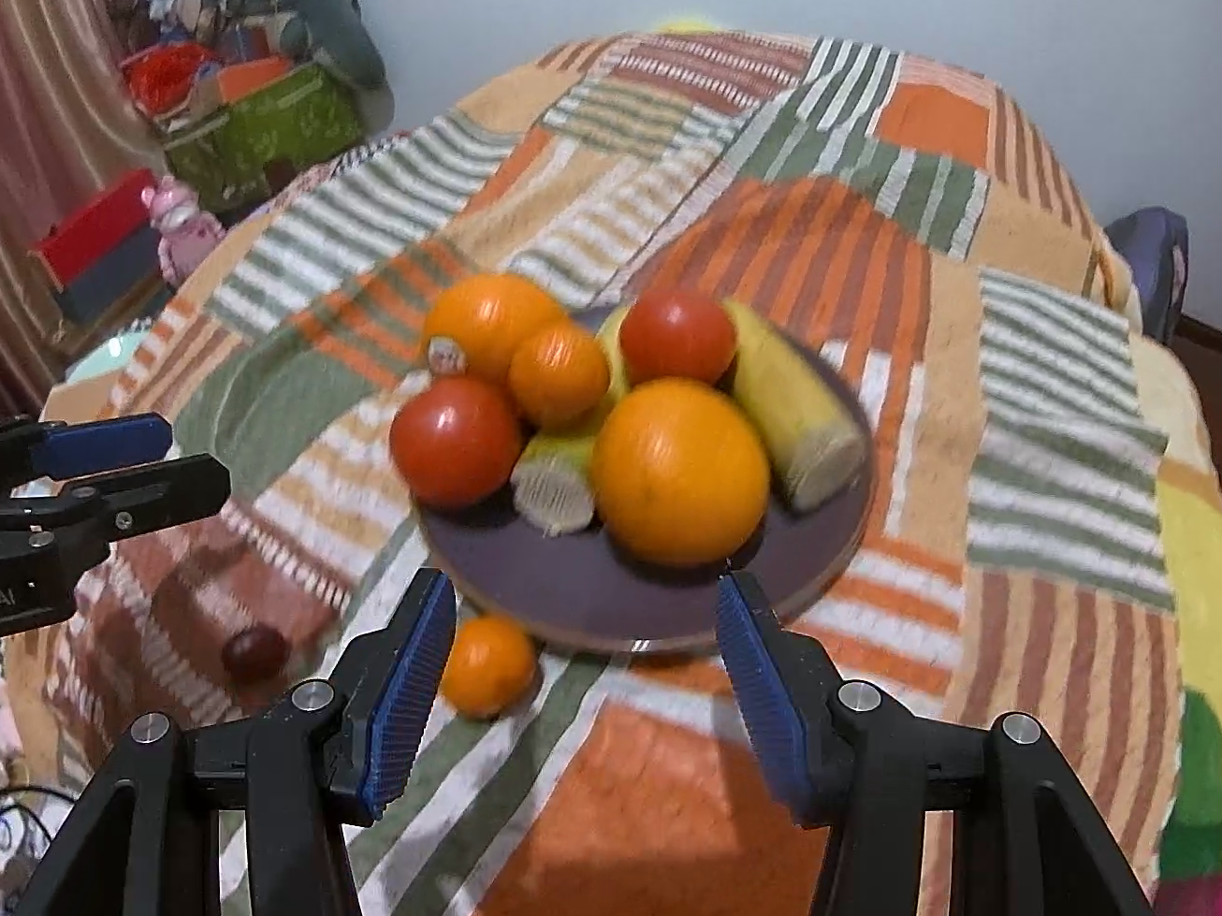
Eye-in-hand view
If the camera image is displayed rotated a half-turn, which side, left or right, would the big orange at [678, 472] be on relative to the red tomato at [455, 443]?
Left.
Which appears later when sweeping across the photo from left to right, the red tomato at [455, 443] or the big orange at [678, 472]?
The big orange.
